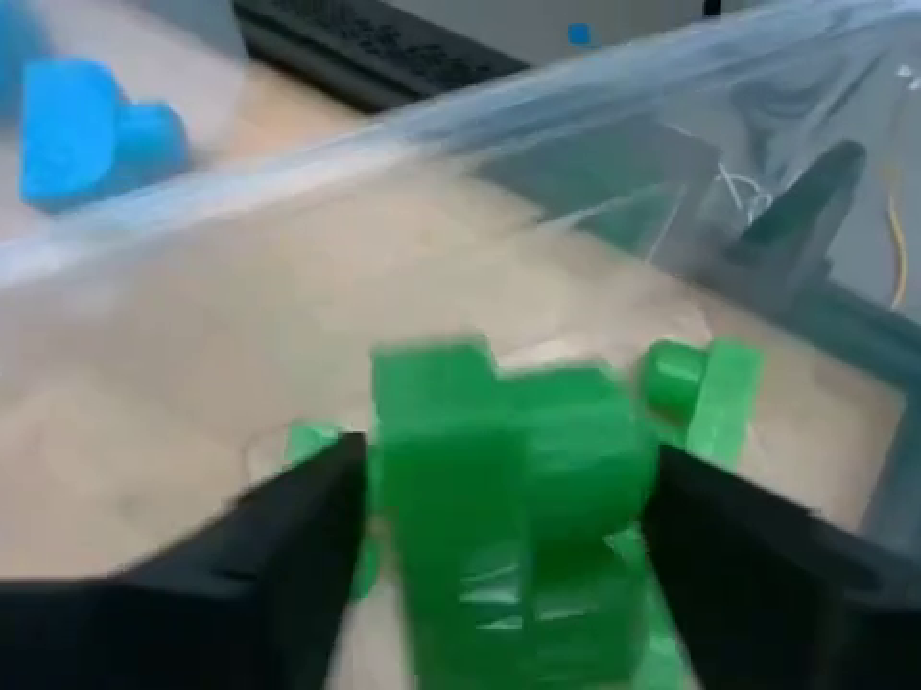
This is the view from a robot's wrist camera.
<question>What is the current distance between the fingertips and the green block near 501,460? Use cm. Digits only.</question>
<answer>2.6</answer>
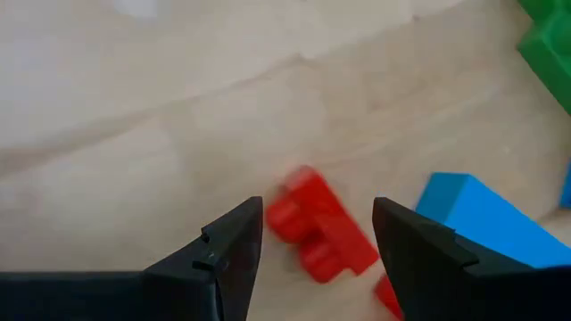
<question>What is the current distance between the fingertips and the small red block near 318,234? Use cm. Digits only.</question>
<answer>7.1</answer>
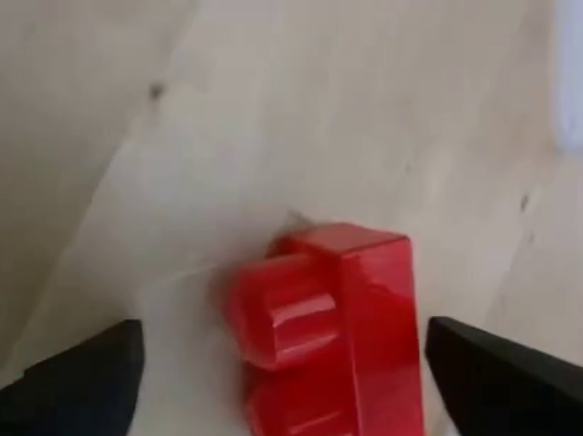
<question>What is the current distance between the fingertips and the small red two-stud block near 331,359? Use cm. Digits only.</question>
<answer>1.2</answer>
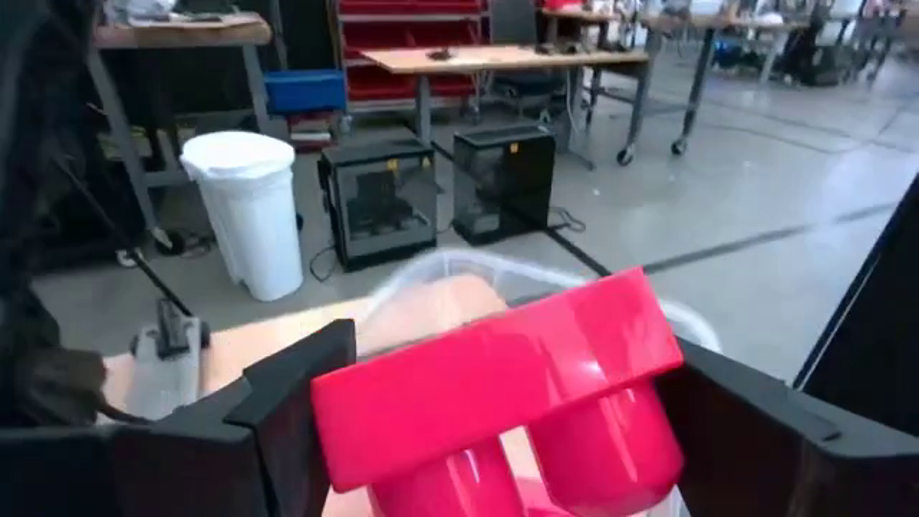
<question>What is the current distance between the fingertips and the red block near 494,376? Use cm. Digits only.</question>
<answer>3.0</answer>
